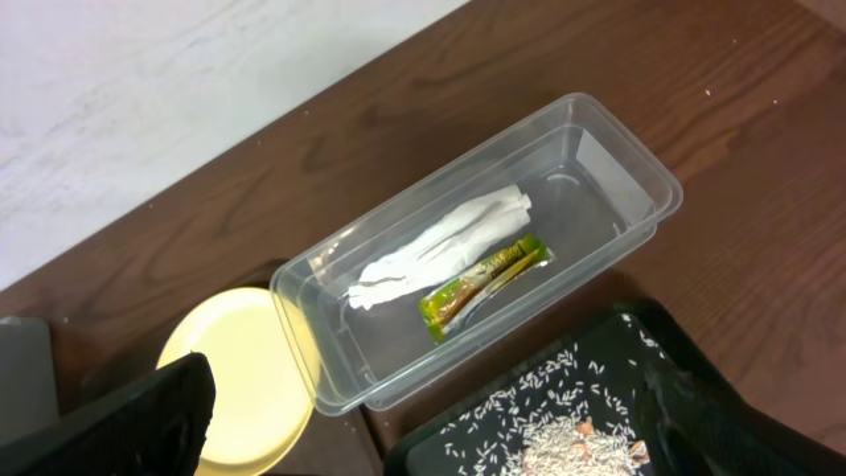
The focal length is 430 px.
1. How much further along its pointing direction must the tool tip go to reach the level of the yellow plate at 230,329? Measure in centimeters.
31.0
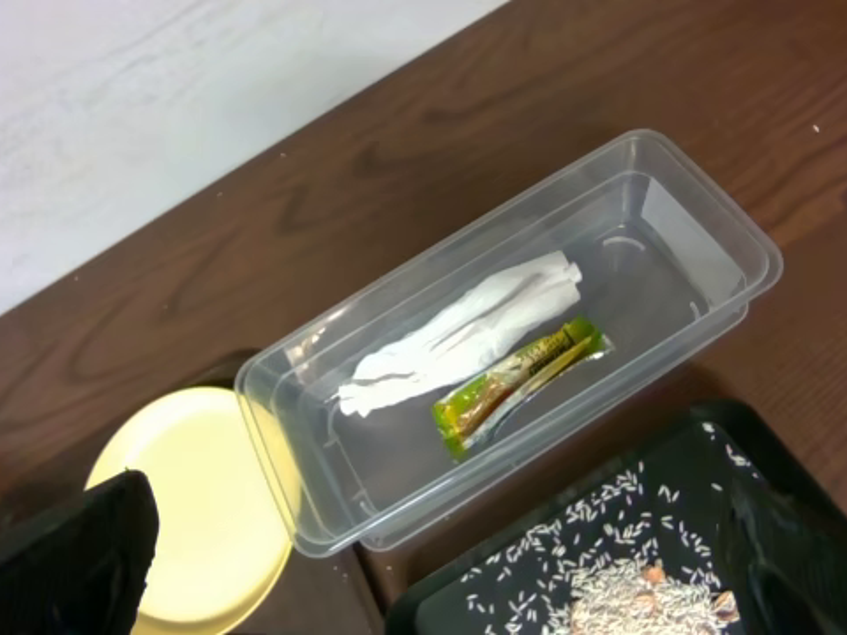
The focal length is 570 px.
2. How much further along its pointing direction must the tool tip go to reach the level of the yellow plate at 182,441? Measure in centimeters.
31.1
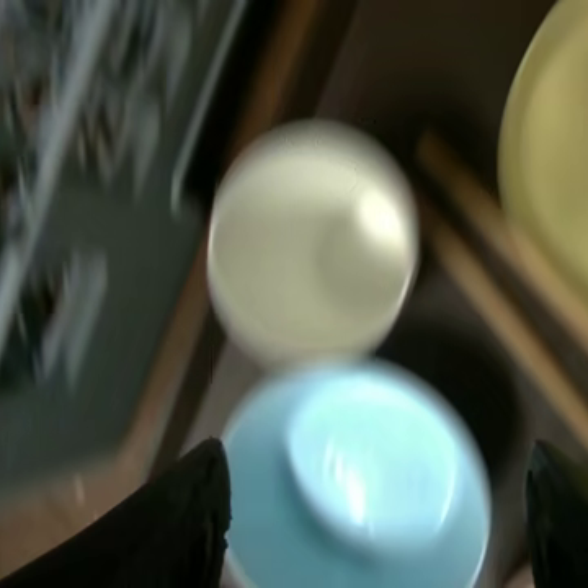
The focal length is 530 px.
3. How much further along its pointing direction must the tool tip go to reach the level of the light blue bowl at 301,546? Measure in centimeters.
11.4
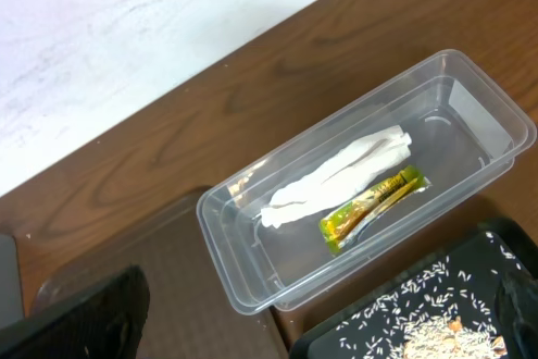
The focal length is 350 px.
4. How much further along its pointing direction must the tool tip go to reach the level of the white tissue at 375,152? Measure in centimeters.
31.2
